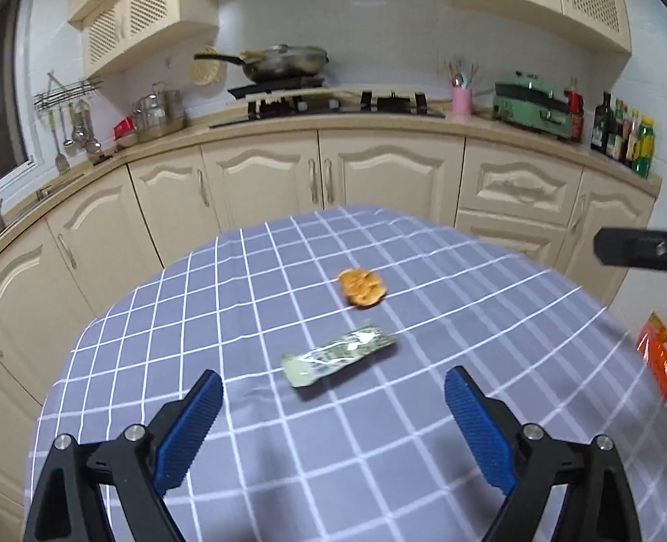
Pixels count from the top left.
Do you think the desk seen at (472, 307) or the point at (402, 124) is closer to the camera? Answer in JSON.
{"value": "desk seen at (472, 307)"}
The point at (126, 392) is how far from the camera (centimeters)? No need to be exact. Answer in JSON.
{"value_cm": 17}
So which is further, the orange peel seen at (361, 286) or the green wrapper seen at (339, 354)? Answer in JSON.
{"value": "orange peel"}
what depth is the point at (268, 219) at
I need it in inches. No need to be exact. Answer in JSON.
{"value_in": 37}
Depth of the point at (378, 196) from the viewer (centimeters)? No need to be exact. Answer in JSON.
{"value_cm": 83}
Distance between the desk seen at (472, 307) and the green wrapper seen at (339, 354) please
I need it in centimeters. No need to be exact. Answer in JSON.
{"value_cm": 12}
